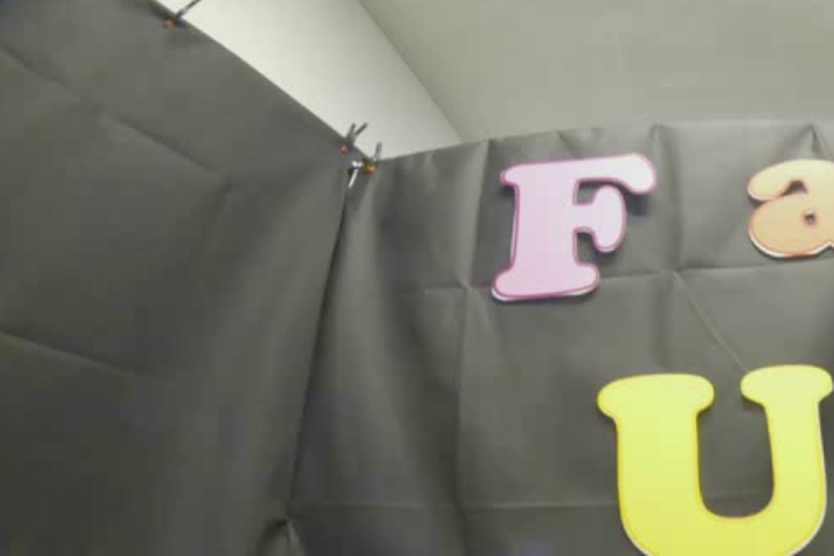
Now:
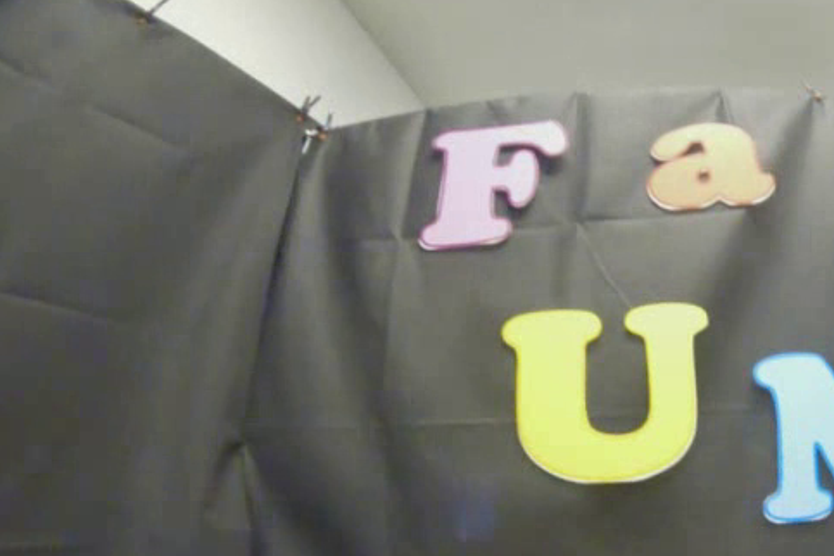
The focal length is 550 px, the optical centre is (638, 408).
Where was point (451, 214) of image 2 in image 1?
[528, 260]
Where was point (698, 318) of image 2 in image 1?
[822, 382]
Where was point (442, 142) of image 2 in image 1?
[512, 176]
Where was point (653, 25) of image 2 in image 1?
[703, 64]
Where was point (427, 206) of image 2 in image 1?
[499, 250]
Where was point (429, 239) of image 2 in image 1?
[503, 288]
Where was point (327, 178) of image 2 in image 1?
[378, 216]
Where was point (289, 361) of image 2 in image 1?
[341, 426]
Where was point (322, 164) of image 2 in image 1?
[372, 200]
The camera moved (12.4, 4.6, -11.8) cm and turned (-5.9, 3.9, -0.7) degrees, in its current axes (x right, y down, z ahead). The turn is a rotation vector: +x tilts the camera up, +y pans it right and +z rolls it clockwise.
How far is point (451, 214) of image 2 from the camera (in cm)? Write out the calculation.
Match in image 1: (528, 260)
Lens distortion: too large to triangulate
Estimated depth ≈ 101.8 cm
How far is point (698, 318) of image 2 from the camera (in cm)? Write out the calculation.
Match in image 1: (822, 382)
Lens distortion: too large to triangulate
Estimated depth ≈ 95.7 cm
